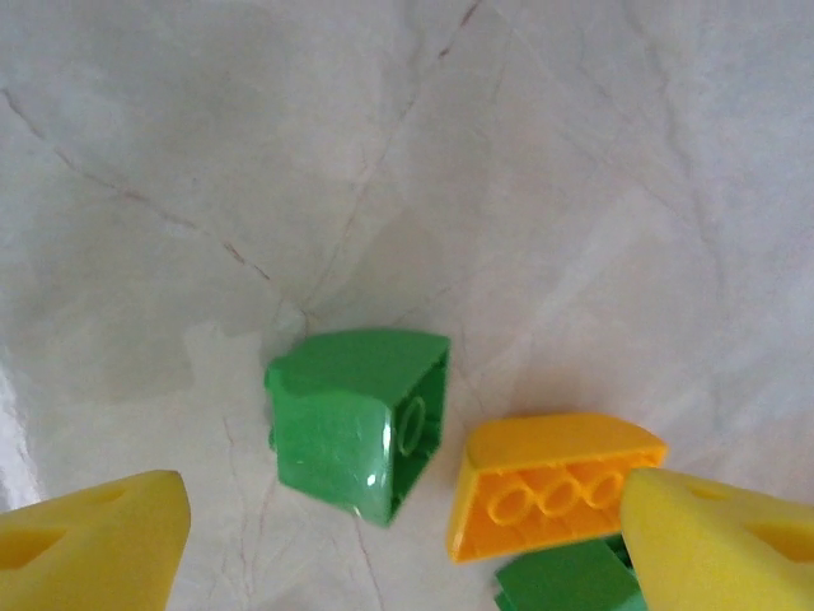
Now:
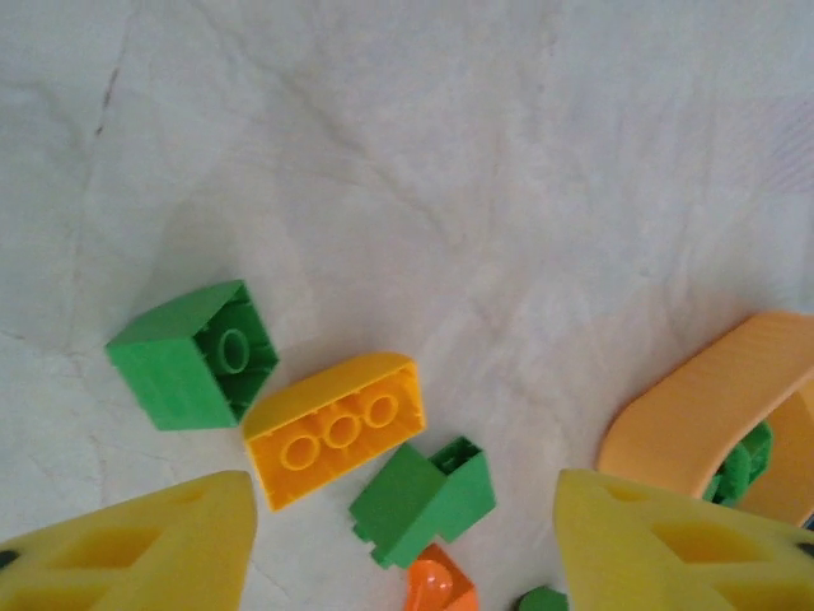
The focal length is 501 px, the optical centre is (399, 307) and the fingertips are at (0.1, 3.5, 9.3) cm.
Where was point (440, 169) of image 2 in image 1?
[752, 214]
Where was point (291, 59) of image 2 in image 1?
[669, 29]
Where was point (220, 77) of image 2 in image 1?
[589, 25]
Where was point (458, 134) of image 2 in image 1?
[787, 178]
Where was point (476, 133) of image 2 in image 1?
[805, 183]
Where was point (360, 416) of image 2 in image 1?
[582, 488]
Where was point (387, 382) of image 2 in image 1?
[627, 460]
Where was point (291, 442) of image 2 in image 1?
[510, 490]
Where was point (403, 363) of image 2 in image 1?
[652, 444]
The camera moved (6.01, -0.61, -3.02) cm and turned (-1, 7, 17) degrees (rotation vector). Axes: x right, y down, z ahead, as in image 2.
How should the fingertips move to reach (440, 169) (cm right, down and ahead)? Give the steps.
In image 1: (752, 214)
Lens distortion: small
With the camera's turn undone = (752, 214) rotated by (1, -7, -17) degrees = (630, 128)
Parallax in x = 630 - 440 = 190 px
Pixels from centre = 630 - 399 = 231 px
Depth = (focal length · move right - pixels from centre · move ahead) / parallax = (501 · 6.01 - 231 · (-3.02)) / 190 = (3011.01 - (-697.62)) / 190 = 3708.63 / 190 = 19.5 cm
Right of the camera = (x - centre x) · depth / focal length = (440 - 399) · 19.5 / 501 = 1.6 cm
Down from the camera = (y - centre y) · depth / focal length = (169 - 307) · 19.5 / 501 = -5.4 cm
Offset = (right, down, depth) - fingertips = (1.6, -5.4, 19.5) - (0.1, 3.5, 9.3) = (1.5, -8.9, 10.2) cm
Between the fingers? no
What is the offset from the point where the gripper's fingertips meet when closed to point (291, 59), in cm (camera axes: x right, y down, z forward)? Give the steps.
In image 1: (669, 29)
Lens distortion: small
With the camera's turn undone = (669, 29) rotated by (1, -7, -17) degrees = (509, -25)
Parallax in x = 509 - 291 = 218 px
Pixels from centre = 509 - 399 = 110 px
Depth = (focal length · move right - pixels from centre · move ahead) / parallax = (501 · 6.01 - 110 · (-3.02)) / 218 = (3011.01 - (-332.2)) / 218 = 3343.21 / 218 = 15.3 cm
Right of the camera = (x - centre x) · depth / focal length = (291 - 399) · 15.3 / 501 = -3.3 cm
Down from the camera = (y - centre y) · depth / focal length = (59 - 307) · 15.3 / 501 = -7.6 cm
Offset = (right, down, depth) - fingertips = (-3.3, -7.6, 15.3) - (0.1, 3.5, 9.3) = (-3.4, -11.1, 6.0) cm
Between the fingers? no
